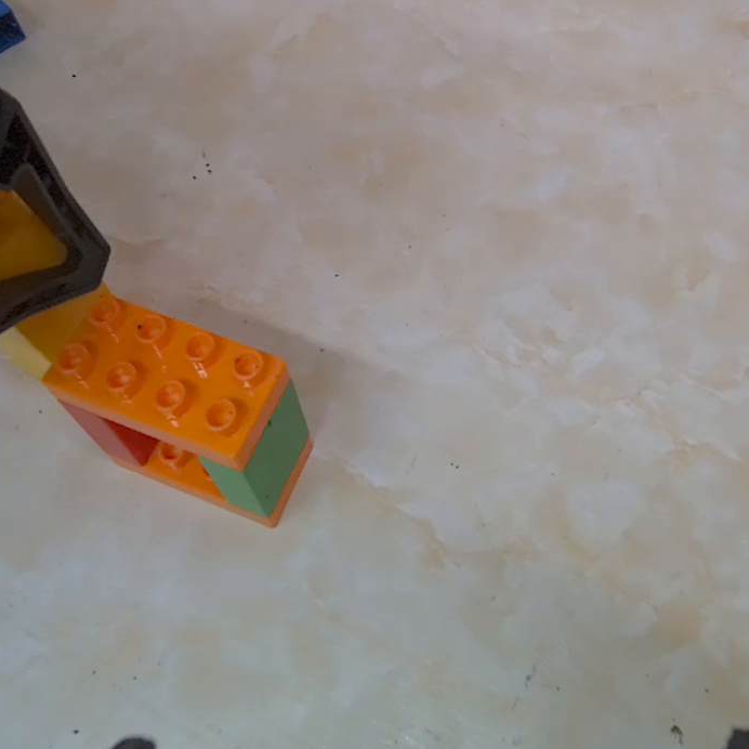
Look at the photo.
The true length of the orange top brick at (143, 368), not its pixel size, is 0.063 m.
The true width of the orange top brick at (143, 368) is 0.033 m.
